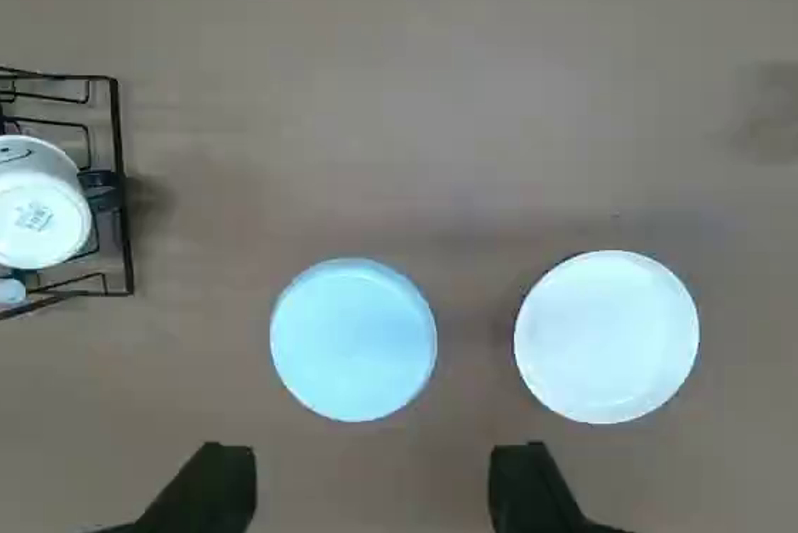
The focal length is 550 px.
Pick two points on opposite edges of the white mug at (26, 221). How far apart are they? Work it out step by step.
Physical size ≈ 12.2 cm
Edge pixels: (2, 135), (40, 269)
Size in the image = √((40 − 2)² + (269 − 135)²) = 139 px
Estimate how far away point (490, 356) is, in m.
0.588
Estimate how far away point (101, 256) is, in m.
0.592
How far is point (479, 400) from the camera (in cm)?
59.9
